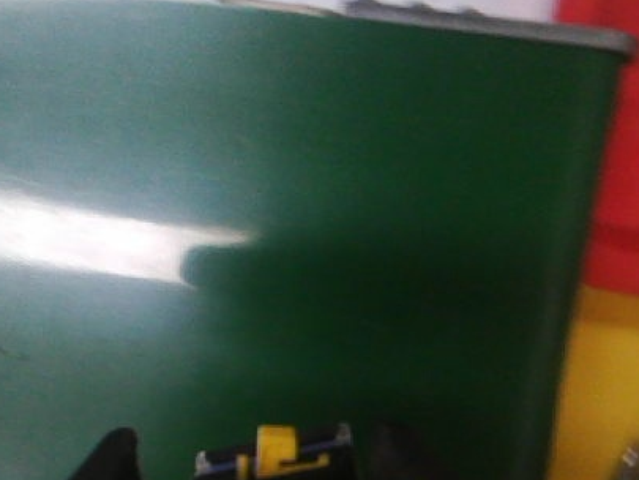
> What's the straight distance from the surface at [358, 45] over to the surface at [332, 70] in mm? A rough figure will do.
10 millimeters
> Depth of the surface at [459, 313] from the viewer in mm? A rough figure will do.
212 millimeters
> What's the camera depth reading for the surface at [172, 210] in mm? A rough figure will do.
206 millimeters
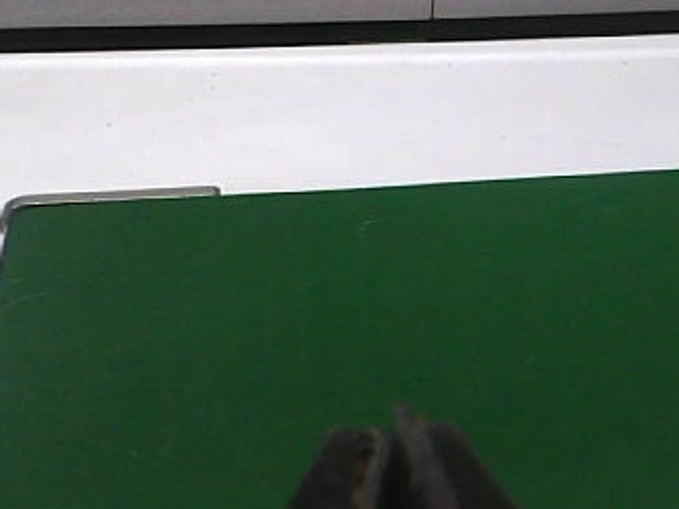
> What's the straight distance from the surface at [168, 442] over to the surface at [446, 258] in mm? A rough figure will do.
117 millimeters
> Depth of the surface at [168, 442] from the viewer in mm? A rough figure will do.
308 millimeters
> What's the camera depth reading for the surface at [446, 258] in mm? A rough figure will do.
357 millimeters
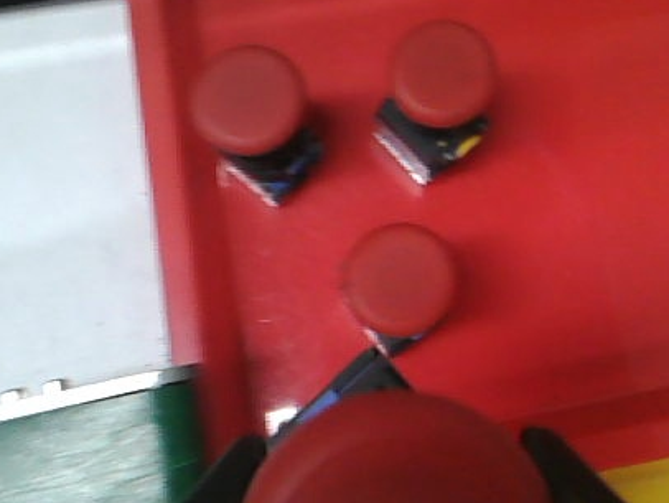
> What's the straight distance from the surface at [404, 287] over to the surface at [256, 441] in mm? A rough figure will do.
157 millimeters
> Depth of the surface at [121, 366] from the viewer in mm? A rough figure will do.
332 millimeters
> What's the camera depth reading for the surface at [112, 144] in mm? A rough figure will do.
358 millimeters
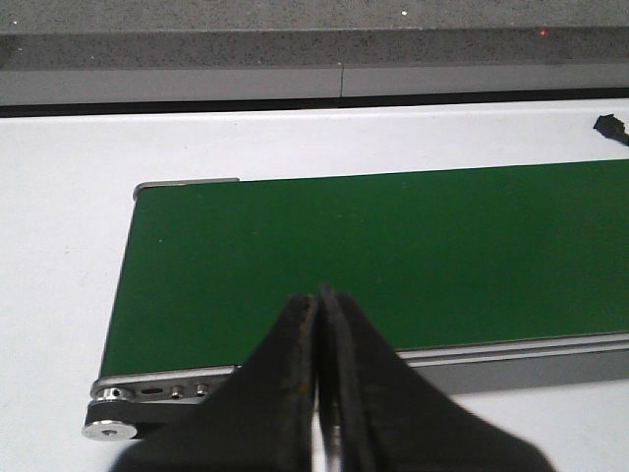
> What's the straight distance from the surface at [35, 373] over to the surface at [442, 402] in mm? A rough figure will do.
354 millimeters
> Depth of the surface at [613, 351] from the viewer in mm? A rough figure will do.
308 millimeters
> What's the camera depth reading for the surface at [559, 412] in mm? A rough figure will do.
327 millimeters
